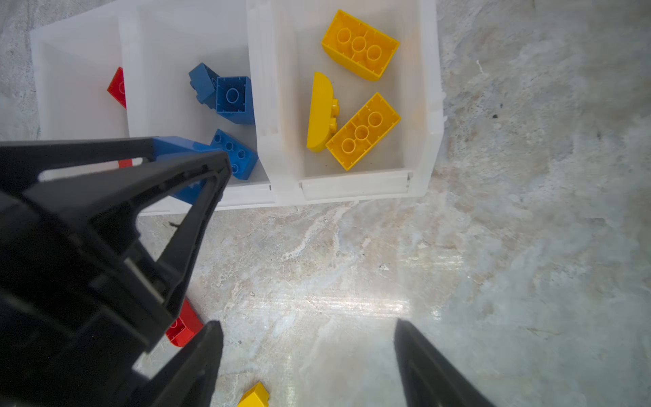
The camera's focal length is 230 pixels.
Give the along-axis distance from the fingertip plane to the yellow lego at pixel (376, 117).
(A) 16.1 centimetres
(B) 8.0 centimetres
(A)

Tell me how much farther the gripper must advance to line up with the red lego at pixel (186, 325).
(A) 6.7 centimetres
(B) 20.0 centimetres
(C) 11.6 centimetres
(C)

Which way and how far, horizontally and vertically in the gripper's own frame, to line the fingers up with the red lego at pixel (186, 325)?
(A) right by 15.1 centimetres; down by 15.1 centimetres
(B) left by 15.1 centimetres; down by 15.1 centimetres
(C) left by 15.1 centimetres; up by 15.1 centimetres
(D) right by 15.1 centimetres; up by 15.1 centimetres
(B)

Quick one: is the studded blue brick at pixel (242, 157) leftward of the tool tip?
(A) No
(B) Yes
(B)

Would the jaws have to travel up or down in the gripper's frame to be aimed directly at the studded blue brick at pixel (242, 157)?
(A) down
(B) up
(B)

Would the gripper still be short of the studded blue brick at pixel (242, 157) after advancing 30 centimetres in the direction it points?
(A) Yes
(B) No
(B)

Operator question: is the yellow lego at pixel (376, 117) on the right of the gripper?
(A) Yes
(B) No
(A)

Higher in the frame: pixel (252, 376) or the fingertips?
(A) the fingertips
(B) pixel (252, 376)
(A)

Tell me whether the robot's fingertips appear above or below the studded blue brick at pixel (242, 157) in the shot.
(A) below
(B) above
(A)

